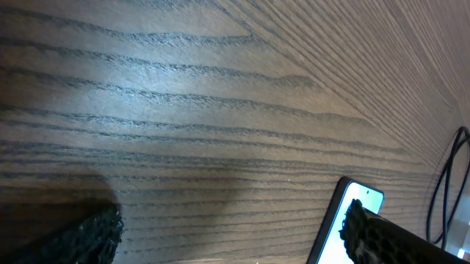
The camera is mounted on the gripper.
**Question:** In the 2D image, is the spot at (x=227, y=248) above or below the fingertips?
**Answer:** below

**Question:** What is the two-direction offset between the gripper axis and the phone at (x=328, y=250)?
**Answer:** right 3.0 in / down 3.8 in

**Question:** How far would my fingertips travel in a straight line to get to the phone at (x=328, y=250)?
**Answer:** 5.4 in

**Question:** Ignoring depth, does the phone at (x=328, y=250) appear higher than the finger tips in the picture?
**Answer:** no

